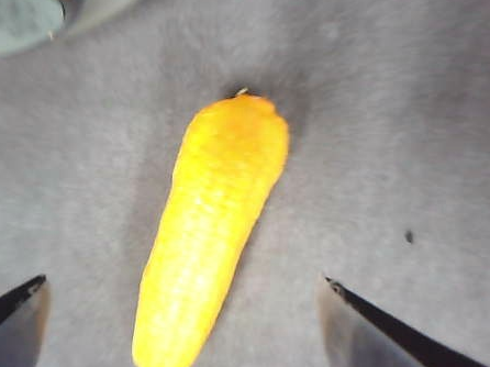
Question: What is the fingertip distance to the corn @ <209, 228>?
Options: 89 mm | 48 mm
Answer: 89 mm

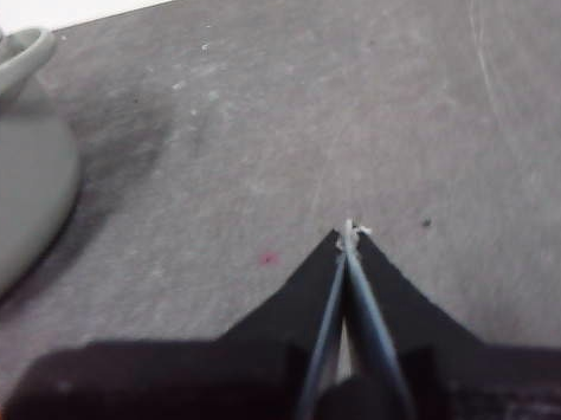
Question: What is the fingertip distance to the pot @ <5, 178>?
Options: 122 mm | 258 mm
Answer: 258 mm

